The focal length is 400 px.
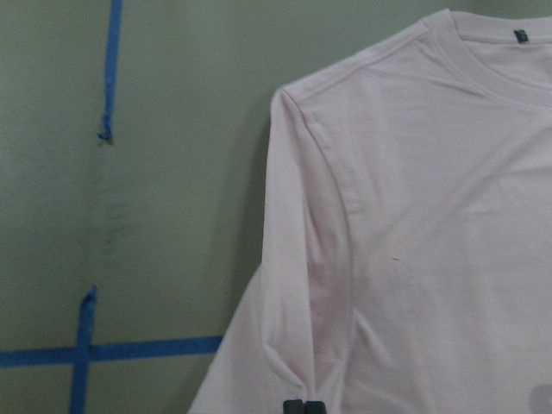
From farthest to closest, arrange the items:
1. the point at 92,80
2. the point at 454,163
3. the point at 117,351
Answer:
the point at 92,80 > the point at 454,163 > the point at 117,351

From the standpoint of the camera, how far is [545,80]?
0.896ft

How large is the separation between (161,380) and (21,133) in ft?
0.64

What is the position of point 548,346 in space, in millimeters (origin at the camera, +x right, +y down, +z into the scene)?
(155, 78, 228)

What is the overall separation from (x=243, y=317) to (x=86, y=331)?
0.323 feet

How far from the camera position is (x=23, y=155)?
27.6 centimetres

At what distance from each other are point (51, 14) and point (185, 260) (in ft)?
0.73

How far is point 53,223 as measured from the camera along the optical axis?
0.26 metres

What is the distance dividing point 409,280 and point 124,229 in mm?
180

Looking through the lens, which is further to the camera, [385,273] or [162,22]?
[162,22]

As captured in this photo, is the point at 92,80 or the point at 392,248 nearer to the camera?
the point at 392,248

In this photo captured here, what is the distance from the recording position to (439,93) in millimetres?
276

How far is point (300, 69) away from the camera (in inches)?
11.11

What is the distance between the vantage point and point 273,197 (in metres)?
0.24

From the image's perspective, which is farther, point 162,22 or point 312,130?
point 162,22

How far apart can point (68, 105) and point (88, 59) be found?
0.04m

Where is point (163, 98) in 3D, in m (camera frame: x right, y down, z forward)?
(-0.079, -0.078, 0.282)

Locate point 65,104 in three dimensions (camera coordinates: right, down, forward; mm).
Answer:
(-150, -74, 285)

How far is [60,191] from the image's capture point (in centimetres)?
26.7

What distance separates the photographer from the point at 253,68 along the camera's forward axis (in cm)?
28.4

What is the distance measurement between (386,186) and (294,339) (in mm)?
118

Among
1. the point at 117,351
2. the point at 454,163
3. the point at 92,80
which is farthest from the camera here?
the point at 92,80

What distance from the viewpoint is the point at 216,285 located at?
0.24 m
